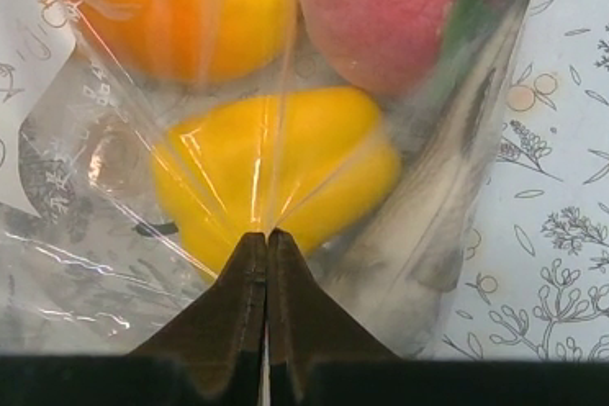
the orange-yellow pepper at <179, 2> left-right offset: Left by 33 mm.
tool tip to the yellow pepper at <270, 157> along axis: 57 mm.
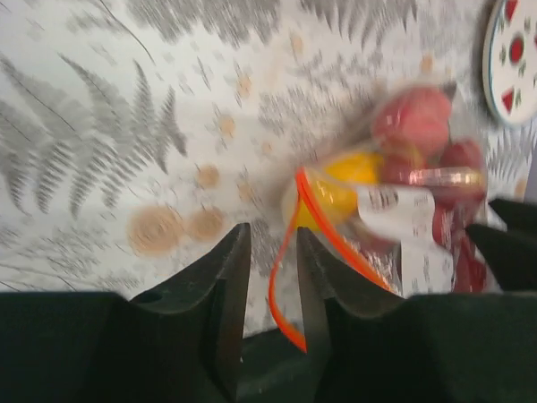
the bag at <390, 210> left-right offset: Right by 72 mm.
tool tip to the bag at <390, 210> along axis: 49 mm.
